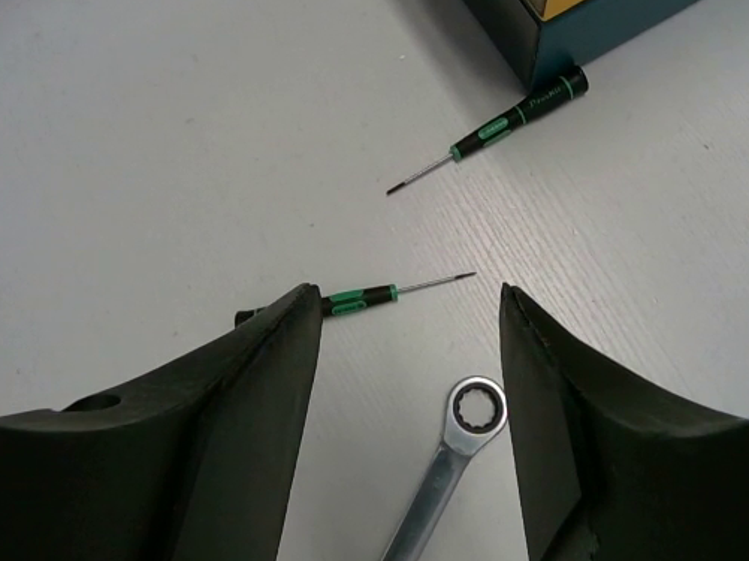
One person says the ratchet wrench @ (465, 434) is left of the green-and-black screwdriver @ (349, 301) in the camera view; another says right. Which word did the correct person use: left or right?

right

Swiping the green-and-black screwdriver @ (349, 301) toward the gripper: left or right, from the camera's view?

right

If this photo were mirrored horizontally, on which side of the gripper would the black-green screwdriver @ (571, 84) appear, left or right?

left

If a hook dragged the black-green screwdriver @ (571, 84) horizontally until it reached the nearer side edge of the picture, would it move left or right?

right

